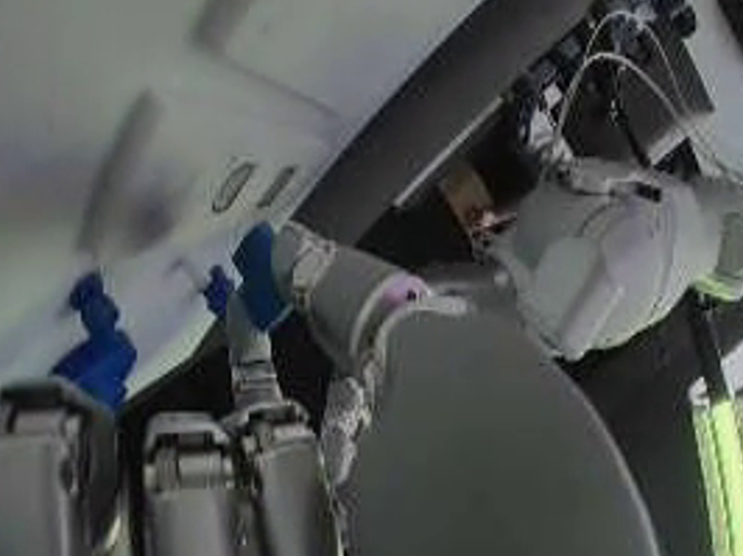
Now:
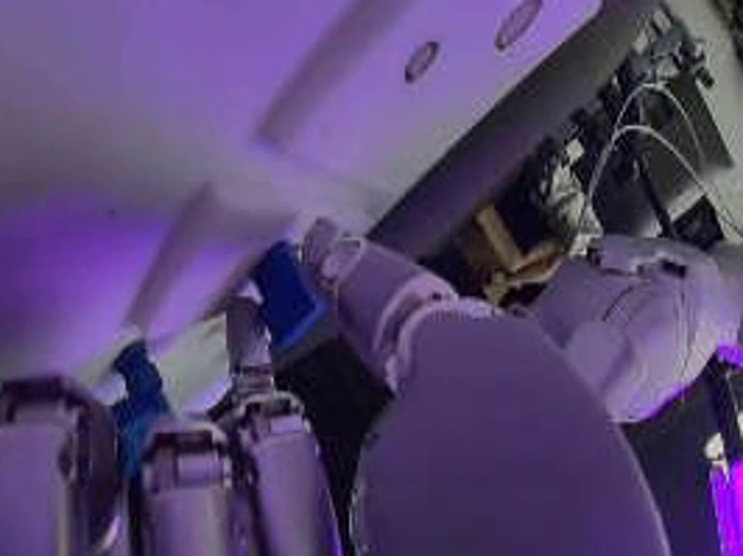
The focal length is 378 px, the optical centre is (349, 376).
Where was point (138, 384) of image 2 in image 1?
[94, 320]
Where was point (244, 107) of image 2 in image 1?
[175, 10]
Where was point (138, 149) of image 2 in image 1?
[70, 55]
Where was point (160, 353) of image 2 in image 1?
[115, 285]
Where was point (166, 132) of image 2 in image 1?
[97, 37]
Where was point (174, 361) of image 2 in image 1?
[132, 296]
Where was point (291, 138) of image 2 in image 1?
[228, 38]
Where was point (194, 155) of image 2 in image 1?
[128, 61]
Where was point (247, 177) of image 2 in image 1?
[187, 87]
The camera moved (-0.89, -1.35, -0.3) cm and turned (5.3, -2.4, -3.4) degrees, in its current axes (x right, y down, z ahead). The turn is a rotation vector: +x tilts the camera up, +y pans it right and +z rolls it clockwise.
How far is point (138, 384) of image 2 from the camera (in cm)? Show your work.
Same point in image 1: (94, 320)
Lens distortion: too large to triangulate
Estimated depth ≈ 12.7 cm
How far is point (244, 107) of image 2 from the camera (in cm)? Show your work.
Same point in image 1: (175, 10)
Lens distortion: too large to triangulate
Estimated depth ≈ 7.5 cm
